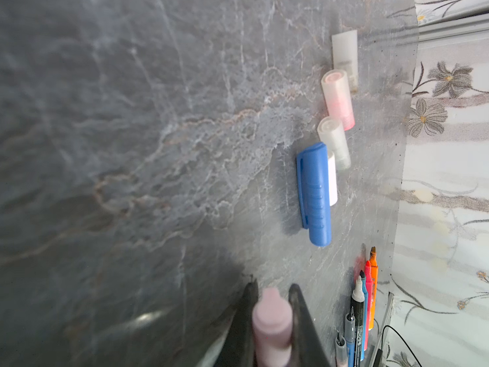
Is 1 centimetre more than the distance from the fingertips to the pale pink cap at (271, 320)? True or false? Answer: False.
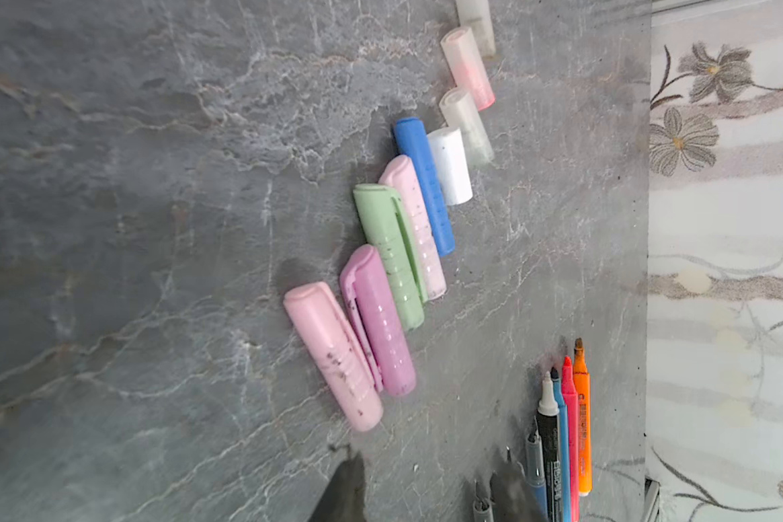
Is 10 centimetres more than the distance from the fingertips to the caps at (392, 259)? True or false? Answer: True.
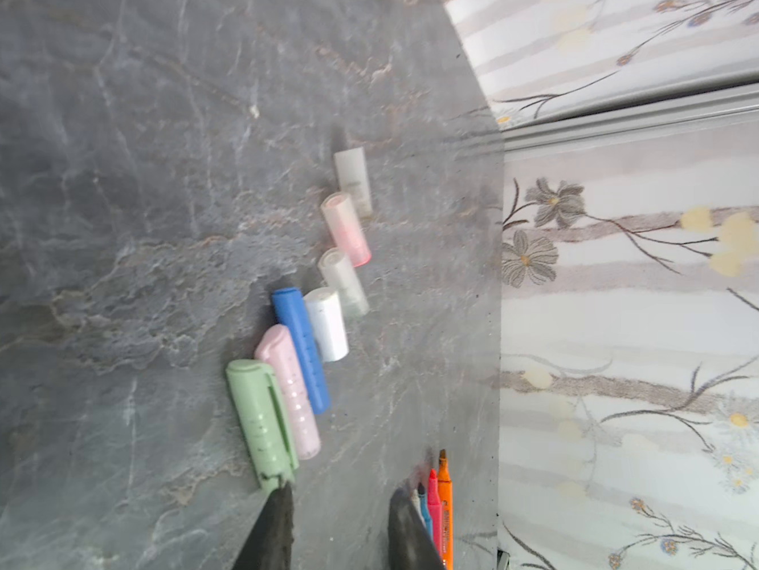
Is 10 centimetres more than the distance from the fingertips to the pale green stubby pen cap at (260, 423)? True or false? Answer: True.
